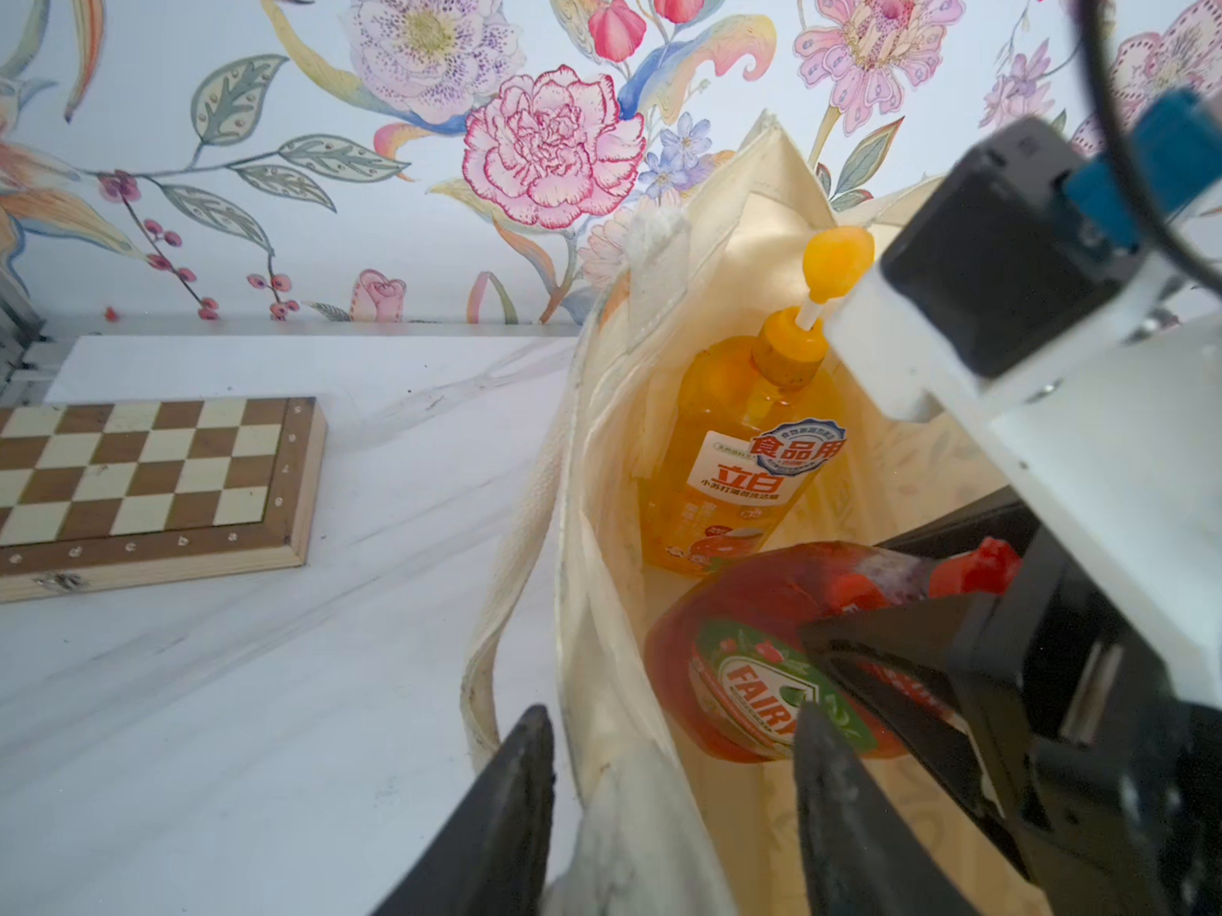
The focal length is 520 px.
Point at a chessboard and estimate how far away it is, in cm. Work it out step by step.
Location: (135, 493)
Endpoints: (129, 403), (136, 584)
Size in pixels = √((136 - 129)² + (584 - 403)²) = 181 px
True size ≈ 12.4 cm
Distance from the camera = focal length × true size / size in pixels = 520 × 12.4 / 181 = 35.6 cm
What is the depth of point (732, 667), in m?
0.201
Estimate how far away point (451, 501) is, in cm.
41.2
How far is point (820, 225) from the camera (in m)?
0.244
